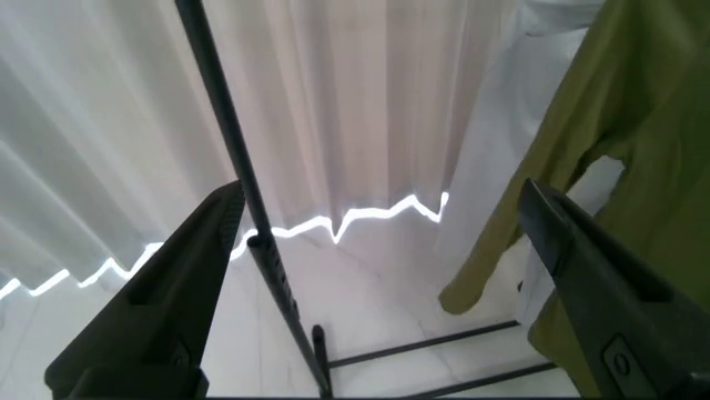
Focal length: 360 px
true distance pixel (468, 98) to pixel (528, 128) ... 25 inches
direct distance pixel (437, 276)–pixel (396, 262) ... 6 inches
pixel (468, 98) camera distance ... 46 inches
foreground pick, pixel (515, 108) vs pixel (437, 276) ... pixel (515, 108)
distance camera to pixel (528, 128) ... 23 inches
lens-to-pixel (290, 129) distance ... 44 inches
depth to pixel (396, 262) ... 52 inches
